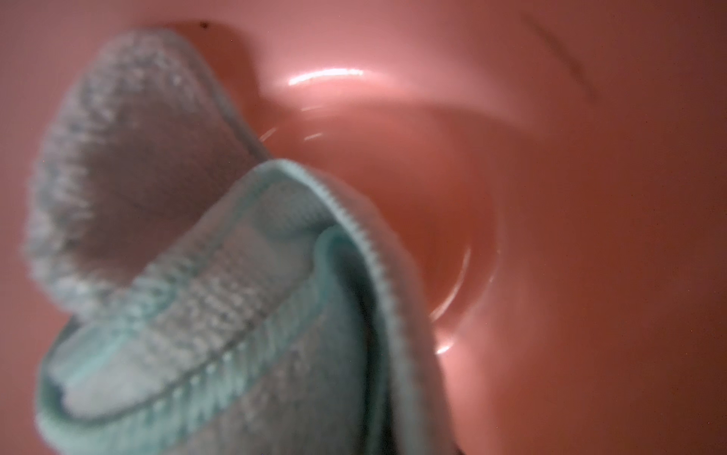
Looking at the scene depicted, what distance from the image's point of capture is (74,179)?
0.053m

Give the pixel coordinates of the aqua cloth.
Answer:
(236, 314)
